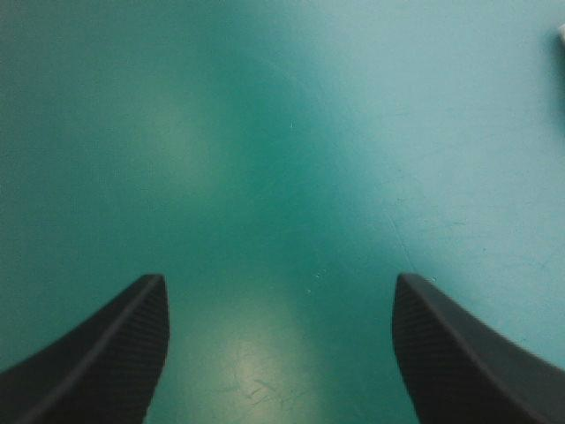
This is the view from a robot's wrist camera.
point (117, 189) distance to camera = 42 cm
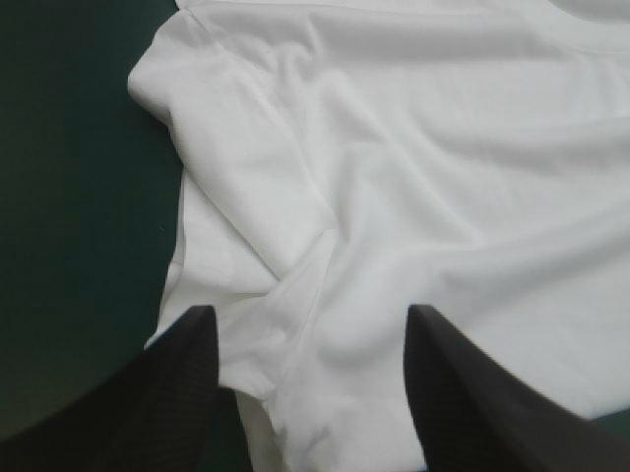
the T-shirt at (413, 148) distance to camera = 26 cm
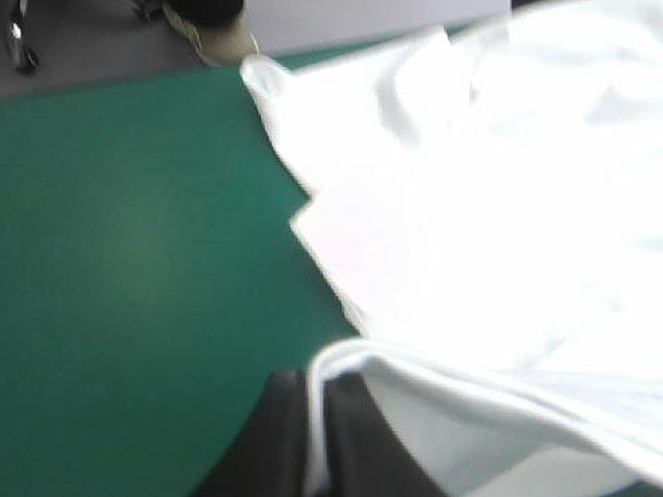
the T-shirt at (522, 223) distance to camera = 32 cm
